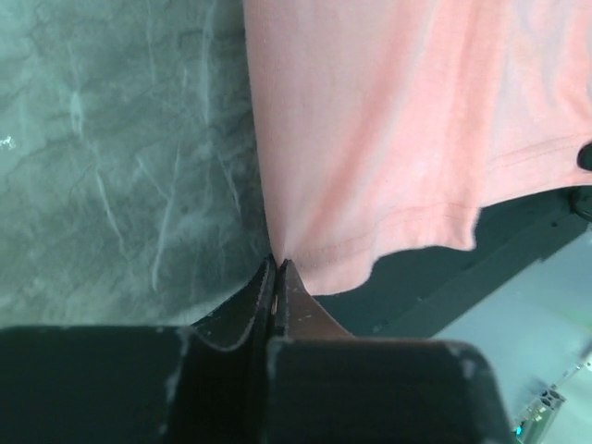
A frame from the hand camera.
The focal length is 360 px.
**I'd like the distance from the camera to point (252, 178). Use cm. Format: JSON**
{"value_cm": 13.6}

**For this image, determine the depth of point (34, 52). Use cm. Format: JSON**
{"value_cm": 8.9}

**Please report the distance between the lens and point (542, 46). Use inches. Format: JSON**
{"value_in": 6.9}

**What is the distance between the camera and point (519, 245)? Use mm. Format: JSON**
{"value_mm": 267}

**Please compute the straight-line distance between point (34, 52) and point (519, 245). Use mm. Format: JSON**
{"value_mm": 298}

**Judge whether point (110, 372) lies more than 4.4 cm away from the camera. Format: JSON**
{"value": false}

